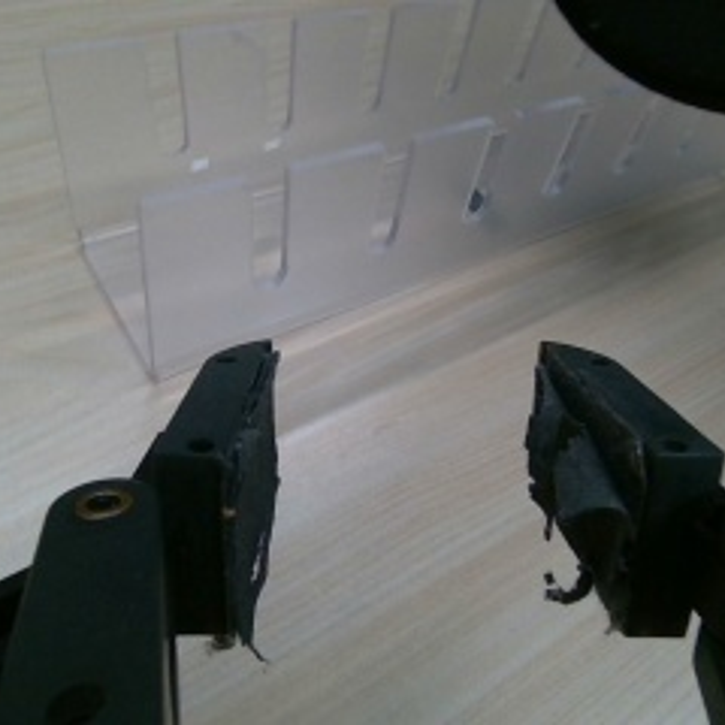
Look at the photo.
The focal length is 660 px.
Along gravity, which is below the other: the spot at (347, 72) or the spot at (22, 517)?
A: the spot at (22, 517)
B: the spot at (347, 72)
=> A: the spot at (22, 517)
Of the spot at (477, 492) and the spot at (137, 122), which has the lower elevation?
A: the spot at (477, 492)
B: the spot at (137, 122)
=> A: the spot at (477, 492)
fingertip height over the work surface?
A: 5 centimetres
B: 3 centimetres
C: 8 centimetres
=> C: 8 centimetres
